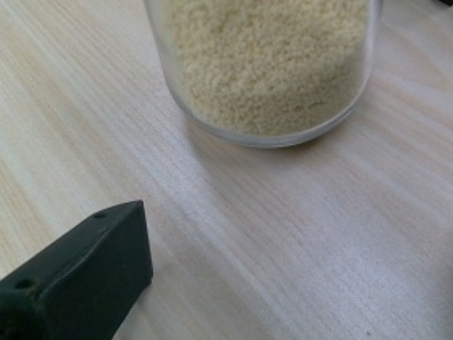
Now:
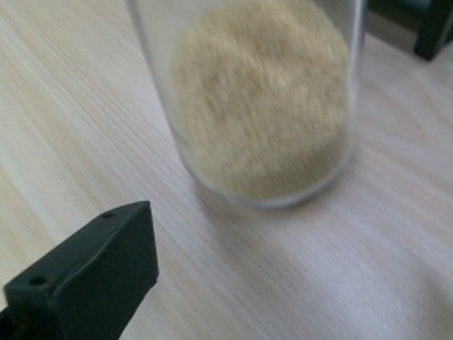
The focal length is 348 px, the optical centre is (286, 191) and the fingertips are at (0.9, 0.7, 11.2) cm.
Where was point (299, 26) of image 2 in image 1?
out of view
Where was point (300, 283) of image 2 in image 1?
[304, 233]
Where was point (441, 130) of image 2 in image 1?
out of view
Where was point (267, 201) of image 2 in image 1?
[267, 138]
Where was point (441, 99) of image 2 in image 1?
out of view
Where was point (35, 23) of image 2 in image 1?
out of view
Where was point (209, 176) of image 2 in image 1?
[201, 101]
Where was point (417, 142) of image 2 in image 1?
[436, 88]
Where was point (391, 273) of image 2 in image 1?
[408, 225]
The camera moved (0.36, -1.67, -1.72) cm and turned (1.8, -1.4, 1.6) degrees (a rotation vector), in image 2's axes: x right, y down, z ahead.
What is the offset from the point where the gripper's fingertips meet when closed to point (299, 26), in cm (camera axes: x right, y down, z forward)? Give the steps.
Same point in image 1: out of view, so can't triangulate
Depth ≈ 10.6 cm
Right of the camera = (x - centre x) · depth / focal length = (299 - 286) · 10.6 / 348 = 0.4 cm
Down from the camera = (y - centre y) · depth / focal length = (26 - 191) · 10.6 / 348 = -5.0 cm
Offset = (right, down, depth) - fingertips = (0.4, -5.0, 10.6) - (0.9, 0.7, 11.2) = (-0.5, -5.7, -0.6) cm
Between the fingers? no
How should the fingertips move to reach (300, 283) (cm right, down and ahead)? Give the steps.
Same point in image 1: (304, 233)
Lens distortion: small
With the camera's turn undone = (304, 233) rotated by (-1.8, 1.4, -1.6) degrees = (314, 244)
Shift in y = 244 - 283 = -39 px
Pixels from centre = 244 - 191 = 53 px
Depth = (focal length · move down - pixels from centre · move ahead) / shift = (348 · (-1.67) - 53 · (-1.72)) / (-39) = (-581.16 - (-91.16)) / (-39) = -490 / (-39) = 12.6 cm
Right of the camera = (x - centre x) · depth / focal length = (300 - 286) · 12.6 / 348 = 0.5 cm
Down from the camera = (y - centre y) · depth / focal length = (283 - 191) · 12.6 / 348 = 3.3 cm
Offset = (right, down, depth) - fingertips = (0.5, 3.3, 12.6) - (0.9, 0.7, 11.2) = (-0.4, 2.6, 1.4) cm
Between the fingers? no
